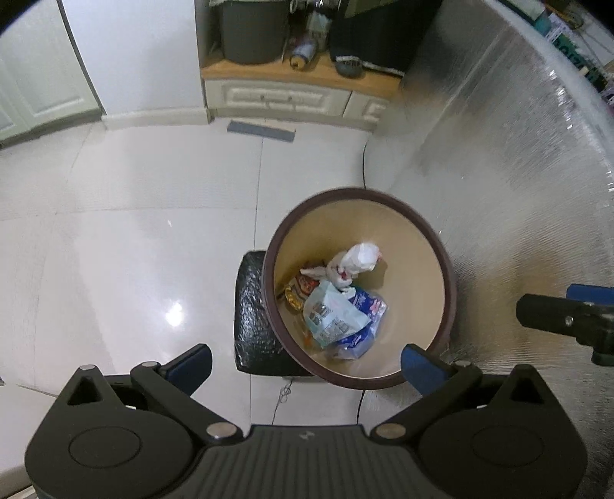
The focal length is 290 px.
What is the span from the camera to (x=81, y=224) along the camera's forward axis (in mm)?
754

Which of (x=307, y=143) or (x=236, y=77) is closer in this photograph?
(x=236, y=77)

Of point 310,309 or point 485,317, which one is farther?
point 310,309

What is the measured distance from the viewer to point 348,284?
0.516 meters

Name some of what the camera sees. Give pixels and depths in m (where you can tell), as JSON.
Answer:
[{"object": "thin dark cord", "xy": [363, 165]}, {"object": "pale blue wrapper", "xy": [334, 315], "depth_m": 0.461}, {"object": "knotted white bag", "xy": [361, 259], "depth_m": 0.443}, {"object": "orange snack packet", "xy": [297, 294], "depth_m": 0.506}, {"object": "black bag", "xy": [253, 319], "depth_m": 0.568}]

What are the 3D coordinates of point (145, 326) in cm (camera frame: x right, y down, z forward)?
(-46.9, 13.1, 73.5)

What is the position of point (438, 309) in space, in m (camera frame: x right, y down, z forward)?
(0.178, 0.038, 0.360)

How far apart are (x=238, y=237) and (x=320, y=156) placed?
417 mm

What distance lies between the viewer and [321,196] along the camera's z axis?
0.349 meters

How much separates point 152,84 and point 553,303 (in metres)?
1.108

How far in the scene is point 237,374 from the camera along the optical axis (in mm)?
756

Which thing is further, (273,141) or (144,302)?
(273,141)

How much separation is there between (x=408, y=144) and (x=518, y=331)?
53.0 cm

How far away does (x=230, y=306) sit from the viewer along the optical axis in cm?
79.2

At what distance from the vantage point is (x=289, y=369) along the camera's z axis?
0.567 metres

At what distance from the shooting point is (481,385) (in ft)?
0.270

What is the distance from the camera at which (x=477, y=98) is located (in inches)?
14.21

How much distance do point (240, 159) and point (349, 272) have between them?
0.644 metres
